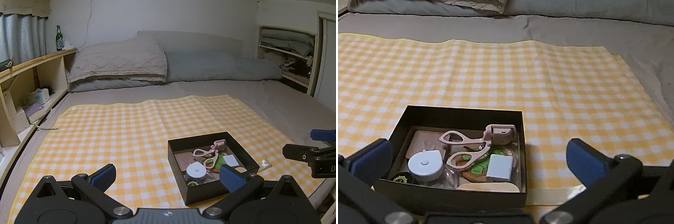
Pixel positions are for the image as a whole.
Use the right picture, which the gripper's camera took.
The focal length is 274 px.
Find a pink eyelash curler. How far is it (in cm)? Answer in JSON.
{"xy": [475, 140], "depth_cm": 43.8}
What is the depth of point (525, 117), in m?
0.54
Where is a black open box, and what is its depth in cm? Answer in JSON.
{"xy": [513, 123], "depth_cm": 45.3}
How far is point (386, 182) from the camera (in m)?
0.30
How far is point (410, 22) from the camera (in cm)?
106.6
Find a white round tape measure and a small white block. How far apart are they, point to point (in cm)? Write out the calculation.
White round tape measure: at (425, 165), depth ≈ 37.9 cm
Small white block: at (500, 167), depth ≈ 38.0 cm
Offset across the image ≈ 11.0 cm
Depth offset = 38.0 - 37.9 = 0.1 cm
Total distance = √(offset across the image² + depth offset²) = √(11.0² + 0.1²) = 11.0 cm
